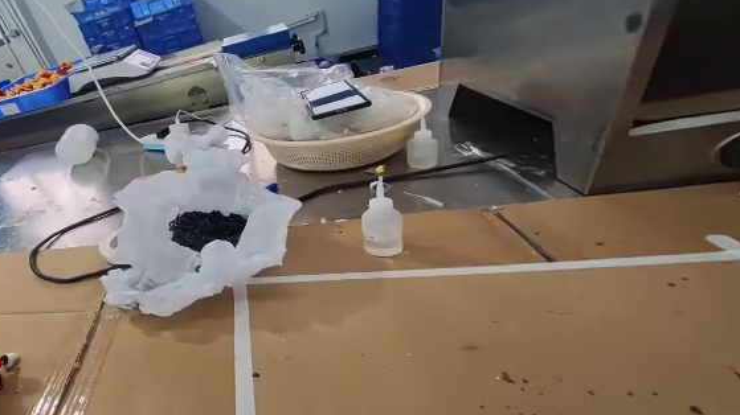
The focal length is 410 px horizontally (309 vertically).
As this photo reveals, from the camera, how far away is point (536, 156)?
0.73m

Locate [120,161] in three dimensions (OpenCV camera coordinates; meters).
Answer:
(-0.538, -0.157, 0.888)

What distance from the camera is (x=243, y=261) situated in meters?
0.39

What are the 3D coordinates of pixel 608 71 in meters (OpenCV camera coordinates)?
(0.189, -0.165, 0.552)

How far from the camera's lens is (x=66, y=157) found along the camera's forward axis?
80.3 cm

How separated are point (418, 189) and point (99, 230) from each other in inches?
17.90

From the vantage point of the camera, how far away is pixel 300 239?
1.739ft

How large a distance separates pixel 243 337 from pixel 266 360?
37 millimetres

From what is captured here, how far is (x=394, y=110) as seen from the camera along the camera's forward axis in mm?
705

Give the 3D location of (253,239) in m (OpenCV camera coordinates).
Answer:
(-0.109, 0.045, 0.455)

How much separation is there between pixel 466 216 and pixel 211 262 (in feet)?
1.03

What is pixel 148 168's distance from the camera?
91.2cm

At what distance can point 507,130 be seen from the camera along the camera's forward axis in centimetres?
82.3

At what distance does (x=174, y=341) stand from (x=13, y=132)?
1.35 m

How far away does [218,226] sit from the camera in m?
0.53

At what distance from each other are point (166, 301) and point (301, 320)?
0.422 feet

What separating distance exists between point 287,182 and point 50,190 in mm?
499

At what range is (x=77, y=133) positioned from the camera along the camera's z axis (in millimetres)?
819
